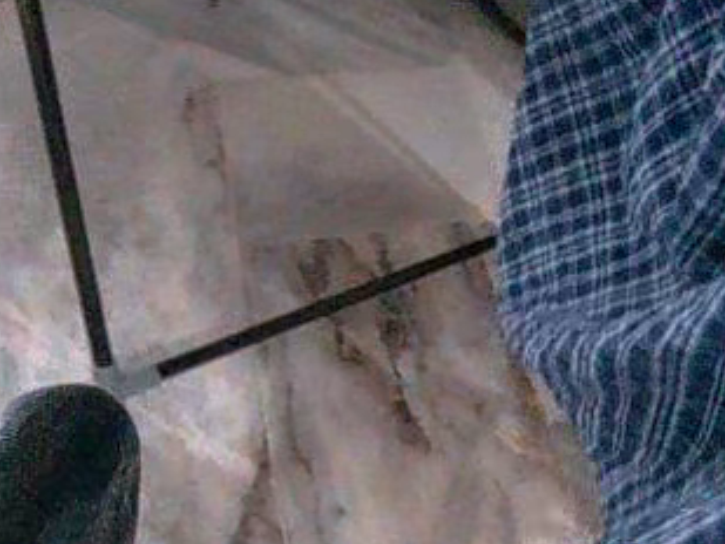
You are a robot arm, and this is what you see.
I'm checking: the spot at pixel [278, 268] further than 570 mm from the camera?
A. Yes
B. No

A

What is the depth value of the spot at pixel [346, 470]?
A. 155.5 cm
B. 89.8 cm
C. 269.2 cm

B

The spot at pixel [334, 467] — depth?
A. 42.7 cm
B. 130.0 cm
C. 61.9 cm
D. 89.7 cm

D

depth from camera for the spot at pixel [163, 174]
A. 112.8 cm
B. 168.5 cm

A

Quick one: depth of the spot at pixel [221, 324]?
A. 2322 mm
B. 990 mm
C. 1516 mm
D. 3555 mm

B

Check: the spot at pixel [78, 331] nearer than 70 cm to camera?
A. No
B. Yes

A

